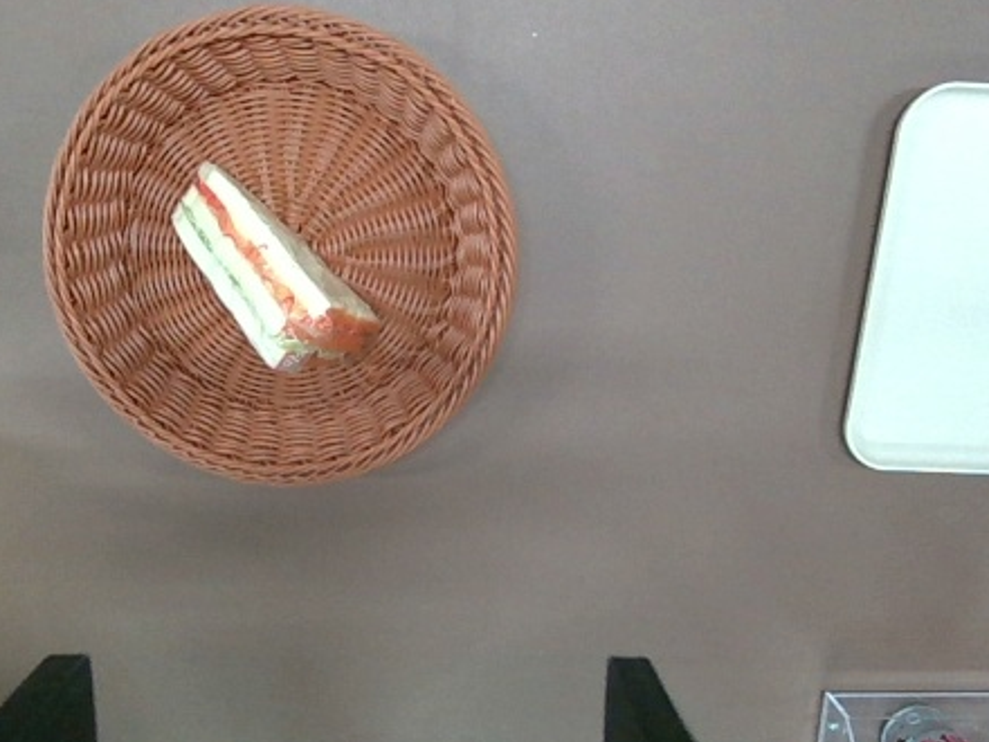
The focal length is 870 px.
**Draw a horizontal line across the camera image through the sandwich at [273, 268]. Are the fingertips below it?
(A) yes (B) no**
(A) yes

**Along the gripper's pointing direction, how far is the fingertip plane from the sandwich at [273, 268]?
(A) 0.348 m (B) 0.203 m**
(A) 0.348 m

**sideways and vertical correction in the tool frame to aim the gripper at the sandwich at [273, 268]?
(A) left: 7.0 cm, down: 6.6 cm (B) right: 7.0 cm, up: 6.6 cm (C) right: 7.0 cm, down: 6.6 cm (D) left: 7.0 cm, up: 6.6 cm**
(D) left: 7.0 cm, up: 6.6 cm

